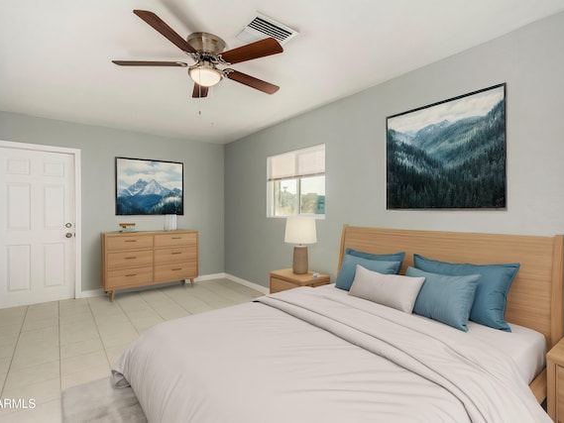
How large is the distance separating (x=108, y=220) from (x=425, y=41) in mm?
4753

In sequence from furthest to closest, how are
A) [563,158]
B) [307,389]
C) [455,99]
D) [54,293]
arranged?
[54,293]
[455,99]
[563,158]
[307,389]

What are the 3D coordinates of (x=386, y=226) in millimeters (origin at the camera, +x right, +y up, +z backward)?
(1049, -150, -3129)

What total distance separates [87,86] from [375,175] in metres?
3.14

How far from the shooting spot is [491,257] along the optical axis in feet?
7.58

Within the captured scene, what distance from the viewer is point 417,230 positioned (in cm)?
284

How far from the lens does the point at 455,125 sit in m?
2.55

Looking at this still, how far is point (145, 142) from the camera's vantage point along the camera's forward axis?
16.9ft

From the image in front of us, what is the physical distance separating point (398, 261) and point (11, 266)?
4885mm

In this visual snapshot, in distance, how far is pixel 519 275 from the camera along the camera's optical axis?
2155mm

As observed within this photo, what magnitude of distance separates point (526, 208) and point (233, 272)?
14.9 ft

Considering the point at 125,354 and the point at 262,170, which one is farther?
the point at 262,170

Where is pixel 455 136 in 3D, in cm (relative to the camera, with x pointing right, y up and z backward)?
(143, 62, -256)

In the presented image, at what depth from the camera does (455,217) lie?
260cm

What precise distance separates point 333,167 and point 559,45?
212cm

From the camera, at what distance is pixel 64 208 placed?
14.9 feet

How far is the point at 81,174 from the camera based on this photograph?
460cm

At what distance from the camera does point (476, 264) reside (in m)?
2.39

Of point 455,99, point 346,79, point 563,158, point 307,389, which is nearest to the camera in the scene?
point 307,389

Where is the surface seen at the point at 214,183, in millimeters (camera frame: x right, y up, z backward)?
(-1290, 530, -5931)

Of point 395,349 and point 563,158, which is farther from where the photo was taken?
point 563,158

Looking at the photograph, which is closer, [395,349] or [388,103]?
[395,349]

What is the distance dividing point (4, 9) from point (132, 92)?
1386mm
